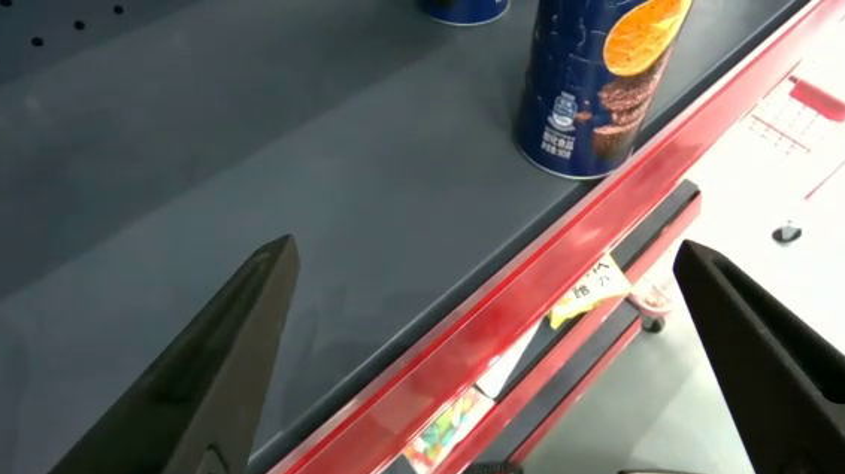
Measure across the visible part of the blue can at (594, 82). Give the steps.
Real span ≈ 5.9 cm
Edge pixels: (528, 70), (652, 93)
Apparent span = √((652 - 528)² + (93 - 70)²) = 126 px
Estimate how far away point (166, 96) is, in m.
0.304
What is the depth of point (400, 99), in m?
0.302
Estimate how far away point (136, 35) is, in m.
0.334
